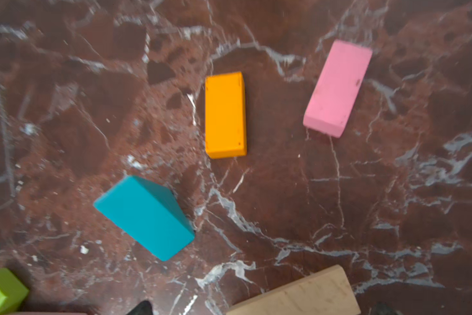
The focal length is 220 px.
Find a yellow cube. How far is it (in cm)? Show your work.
Position in the image: (225, 108)
Endpoints: (205, 116), (244, 114)
Apparent size = √((244 - 205)² + (116 - 114)²) = 39 px
True size ≈ 3.0 cm
Depth = focal length · true size / apparent size = 220 · 3.0 / 39 = 16.9 cm
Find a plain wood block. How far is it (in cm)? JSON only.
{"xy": [283, 314], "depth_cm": 13.0}
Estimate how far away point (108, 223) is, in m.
0.17
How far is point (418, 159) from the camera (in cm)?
15.1
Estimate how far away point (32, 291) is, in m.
0.17
